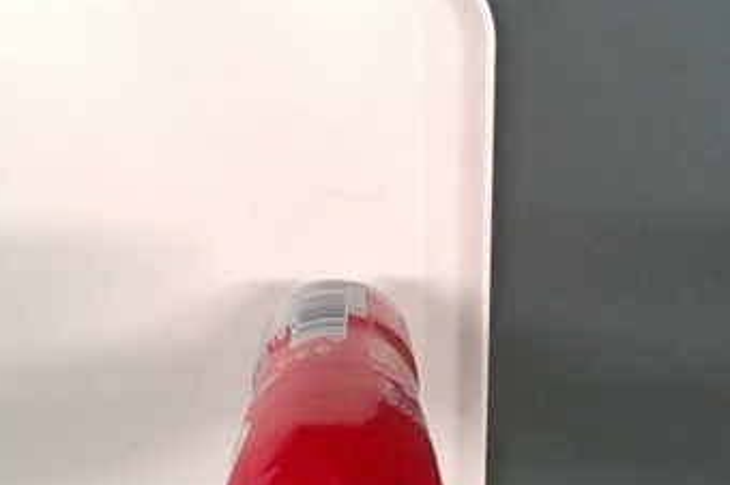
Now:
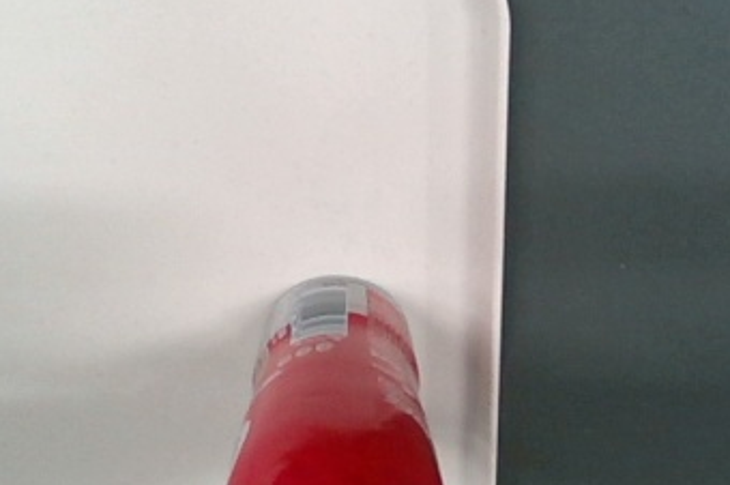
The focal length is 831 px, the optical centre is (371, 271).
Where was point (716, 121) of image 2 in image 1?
[683, 129]
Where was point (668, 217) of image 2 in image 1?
[642, 216]
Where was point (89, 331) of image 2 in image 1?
[120, 316]
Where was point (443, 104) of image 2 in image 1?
[438, 113]
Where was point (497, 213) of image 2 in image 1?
[486, 211]
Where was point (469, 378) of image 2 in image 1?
[462, 362]
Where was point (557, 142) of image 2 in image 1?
[540, 148]
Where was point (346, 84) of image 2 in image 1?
[352, 96]
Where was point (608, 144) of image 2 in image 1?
[586, 150]
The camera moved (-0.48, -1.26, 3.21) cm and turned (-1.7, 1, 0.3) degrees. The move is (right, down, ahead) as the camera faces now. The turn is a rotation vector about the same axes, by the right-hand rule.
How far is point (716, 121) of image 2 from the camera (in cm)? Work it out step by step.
In image 1: (683, 129)
Lens distortion: small
With the camera's turn undone = (683, 129) rotated by (1.7, -1, -0.3) degrees = (667, 103)
Parallax in x = 667 − 716 = -49 px
Pixels from centre = 667 − 371 = 296 px
Depth = (focal length × move right − pixels from centre × move ahead) / parallax = (831 × (-0.48) − 296 × 3.21) / (-49) = (-398.88 − 950.16) / (-49) = -1349.04 / (-49) = 27.5 cm
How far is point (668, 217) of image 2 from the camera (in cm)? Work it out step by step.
In image 1: (642, 216)
Lens distortion: small
With the camera's turn undone = (642, 216) rotated by (1.7, -1, -0.3) degrees = (626, 190)
Parallax in x = 626 − 668 = -42 px
Pixels from centre = 626 − 371 = 255 px
Depth = (focal length × move right − pixels from centre × move ahead) / parallax = (831 × (-0.48) − 255 × 3.21) / (-42) = (-398.88 − 818.55) / (-42) = -1217.43 / (-42) = 29.0 cm
